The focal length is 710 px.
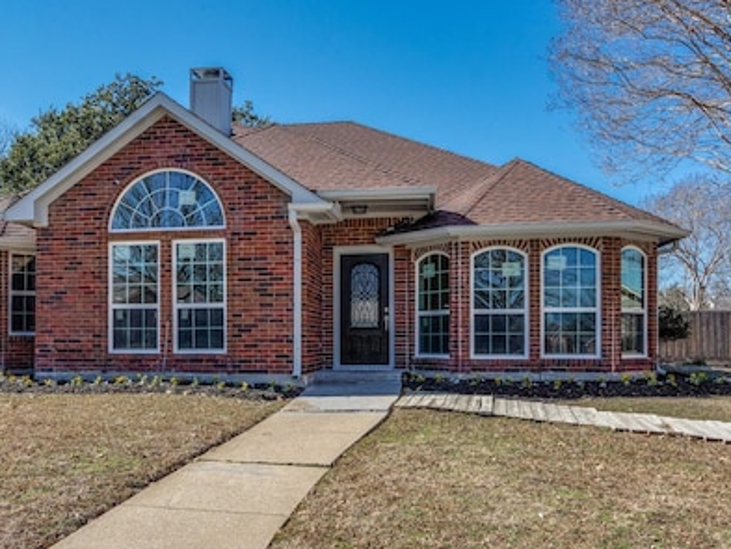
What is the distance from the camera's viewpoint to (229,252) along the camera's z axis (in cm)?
1171

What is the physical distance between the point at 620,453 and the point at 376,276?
23.3 ft

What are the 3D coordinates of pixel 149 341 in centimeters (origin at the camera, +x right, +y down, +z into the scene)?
(-370, 114, 1200)

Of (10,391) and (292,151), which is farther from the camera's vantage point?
(292,151)

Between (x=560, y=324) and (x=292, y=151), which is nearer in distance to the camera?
(x=560, y=324)

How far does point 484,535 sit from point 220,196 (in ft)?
27.7

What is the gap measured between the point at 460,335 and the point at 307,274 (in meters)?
2.84

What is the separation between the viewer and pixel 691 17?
11999 millimetres

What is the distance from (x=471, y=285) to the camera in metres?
12.4

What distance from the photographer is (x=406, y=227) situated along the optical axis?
13.0 metres

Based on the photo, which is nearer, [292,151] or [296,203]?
[296,203]

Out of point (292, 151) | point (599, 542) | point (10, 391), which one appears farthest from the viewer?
point (292, 151)

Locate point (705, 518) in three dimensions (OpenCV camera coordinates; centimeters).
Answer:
(225, 162, 494)

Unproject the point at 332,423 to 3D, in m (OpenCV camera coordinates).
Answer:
(-0.40, 1.75, 8.42)

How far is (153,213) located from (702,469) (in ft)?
29.6

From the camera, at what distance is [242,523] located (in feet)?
15.3

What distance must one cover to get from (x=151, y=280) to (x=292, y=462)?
6.52 m

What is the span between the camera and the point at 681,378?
13181 mm

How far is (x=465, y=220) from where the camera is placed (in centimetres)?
1215

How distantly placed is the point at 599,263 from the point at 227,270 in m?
6.23

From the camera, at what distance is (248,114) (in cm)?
2853

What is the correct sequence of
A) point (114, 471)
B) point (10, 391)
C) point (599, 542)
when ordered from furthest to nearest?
point (10, 391) → point (114, 471) → point (599, 542)

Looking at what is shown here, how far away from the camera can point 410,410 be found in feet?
30.5
